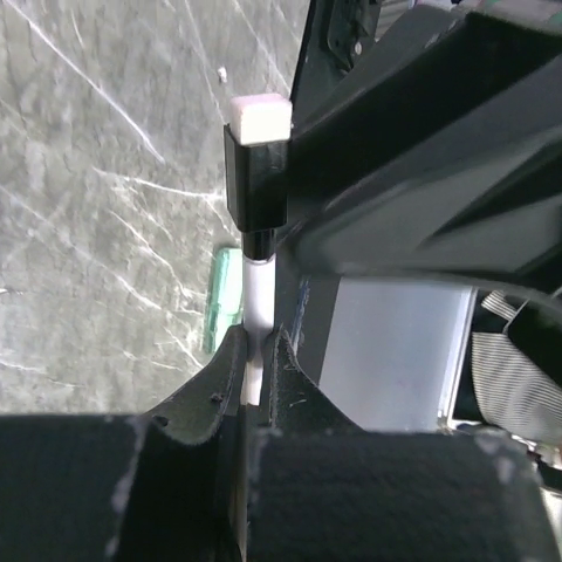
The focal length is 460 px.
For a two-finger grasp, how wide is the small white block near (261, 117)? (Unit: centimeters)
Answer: 1.3 centimeters
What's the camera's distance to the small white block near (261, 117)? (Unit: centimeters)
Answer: 9.3 centimeters
